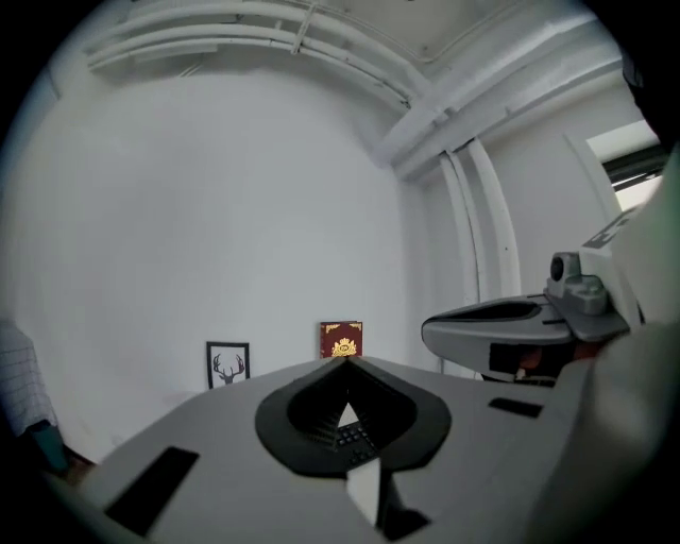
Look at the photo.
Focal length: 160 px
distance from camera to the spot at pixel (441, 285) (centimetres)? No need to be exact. 97 cm
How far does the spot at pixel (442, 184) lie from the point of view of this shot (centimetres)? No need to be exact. 99 cm
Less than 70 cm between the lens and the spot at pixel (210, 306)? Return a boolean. true
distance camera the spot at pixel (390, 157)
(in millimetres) 870 mm
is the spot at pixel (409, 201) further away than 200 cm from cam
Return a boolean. false
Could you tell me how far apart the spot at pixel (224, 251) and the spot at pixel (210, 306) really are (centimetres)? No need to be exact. 21 cm
